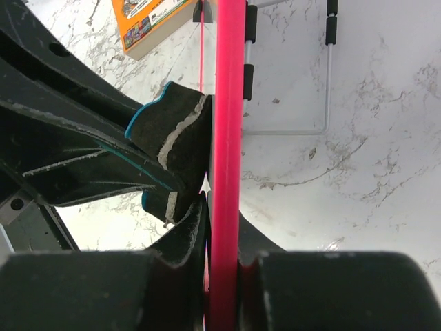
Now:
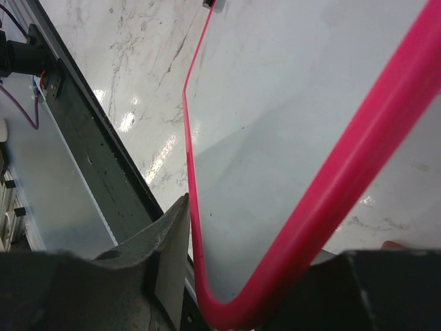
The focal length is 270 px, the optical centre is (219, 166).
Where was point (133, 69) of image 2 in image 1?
hidden
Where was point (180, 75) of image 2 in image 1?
hidden
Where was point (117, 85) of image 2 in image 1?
hidden
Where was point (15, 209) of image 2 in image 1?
out of view
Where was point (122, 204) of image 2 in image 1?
hidden
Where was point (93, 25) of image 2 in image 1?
hidden
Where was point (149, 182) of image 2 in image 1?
hidden
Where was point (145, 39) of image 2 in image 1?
hidden
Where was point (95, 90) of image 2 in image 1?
hidden
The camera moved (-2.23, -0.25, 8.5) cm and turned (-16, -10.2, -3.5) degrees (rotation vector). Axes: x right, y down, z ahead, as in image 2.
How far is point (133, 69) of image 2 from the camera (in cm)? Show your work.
Same point in image 1: hidden, so can't triangulate
Depth by eye ≈ 40.6 cm
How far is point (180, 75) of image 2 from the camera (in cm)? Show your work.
Same point in image 1: hidden, so can't triangulate
Depth by eye ≈ 34.5 cm
